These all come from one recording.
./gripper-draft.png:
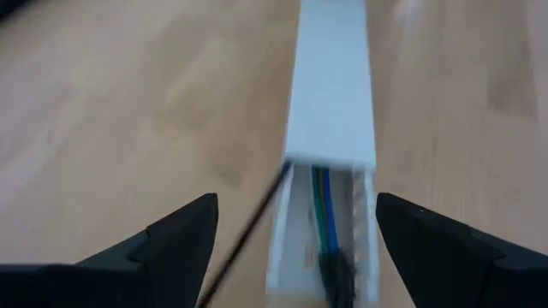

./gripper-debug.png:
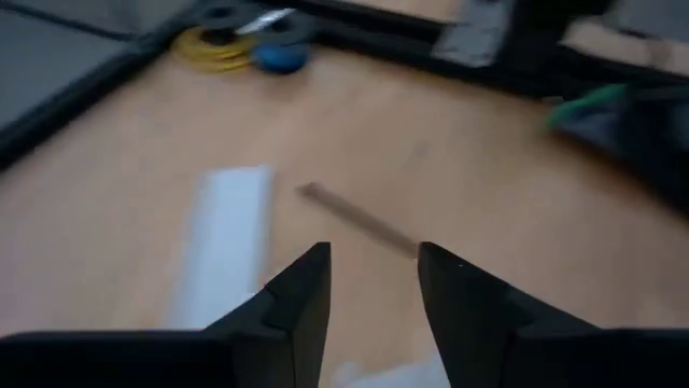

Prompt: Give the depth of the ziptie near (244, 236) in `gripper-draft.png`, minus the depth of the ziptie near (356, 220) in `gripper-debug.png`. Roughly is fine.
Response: -8 cm

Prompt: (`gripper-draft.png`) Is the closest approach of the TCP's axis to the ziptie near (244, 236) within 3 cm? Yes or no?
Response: no

